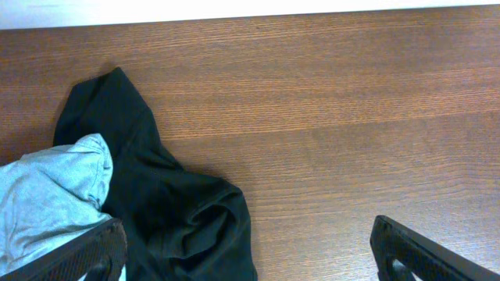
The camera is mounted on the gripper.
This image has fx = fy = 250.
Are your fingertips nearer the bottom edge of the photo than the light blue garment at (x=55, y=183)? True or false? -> True.
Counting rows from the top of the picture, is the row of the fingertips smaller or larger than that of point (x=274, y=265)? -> Smaller.
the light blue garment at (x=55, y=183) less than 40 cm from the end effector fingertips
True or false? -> True.
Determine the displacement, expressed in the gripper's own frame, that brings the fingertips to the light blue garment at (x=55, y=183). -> 18.8 cm to the left; 7.1 cm down; 12.8 cm forward.
